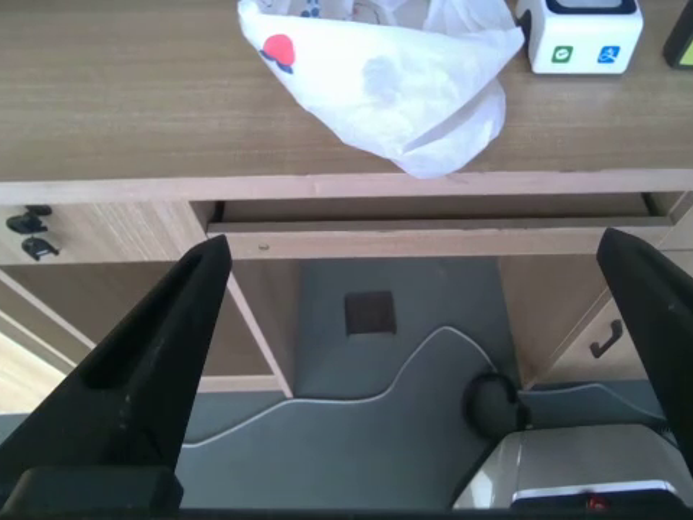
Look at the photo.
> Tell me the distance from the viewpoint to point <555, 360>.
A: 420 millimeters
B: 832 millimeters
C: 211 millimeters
B
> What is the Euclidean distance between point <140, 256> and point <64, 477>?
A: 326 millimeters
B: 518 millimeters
B
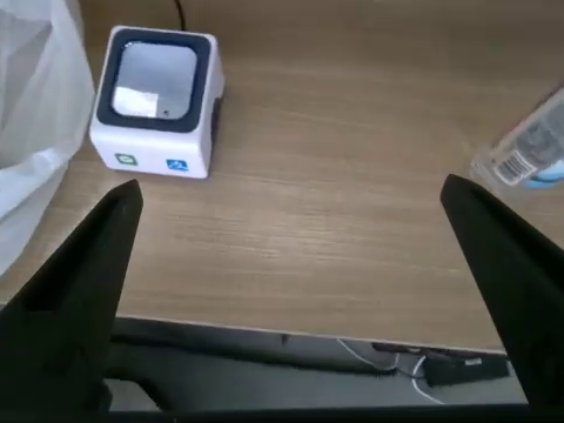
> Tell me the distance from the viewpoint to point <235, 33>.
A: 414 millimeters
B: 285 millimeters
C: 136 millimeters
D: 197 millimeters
A
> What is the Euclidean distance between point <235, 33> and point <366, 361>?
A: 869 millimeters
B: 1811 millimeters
A
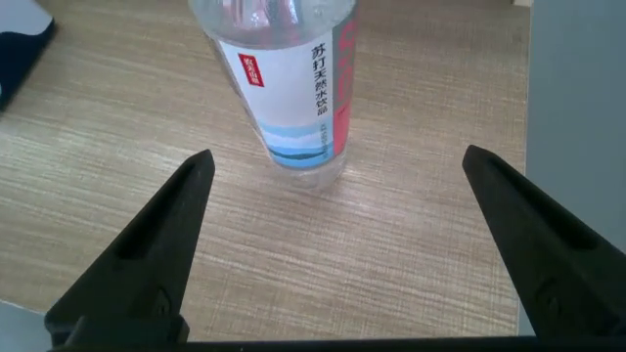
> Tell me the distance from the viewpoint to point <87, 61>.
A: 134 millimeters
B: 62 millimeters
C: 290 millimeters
C
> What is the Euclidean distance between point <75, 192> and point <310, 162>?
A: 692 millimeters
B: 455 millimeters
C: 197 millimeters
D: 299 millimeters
C
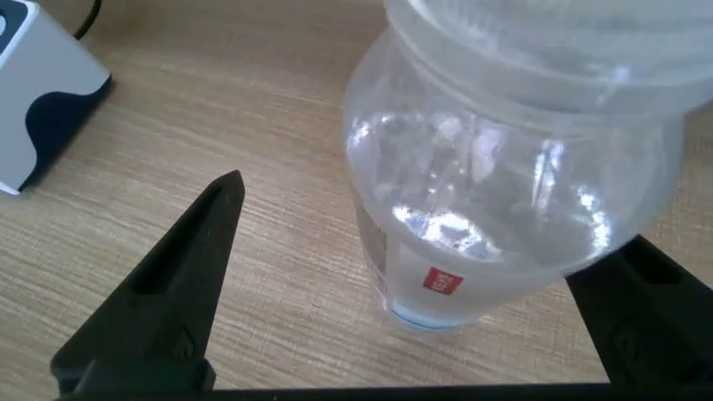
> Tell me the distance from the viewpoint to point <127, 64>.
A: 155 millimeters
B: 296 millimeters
B
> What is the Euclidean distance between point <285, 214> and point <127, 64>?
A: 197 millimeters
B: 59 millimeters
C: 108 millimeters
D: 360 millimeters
A
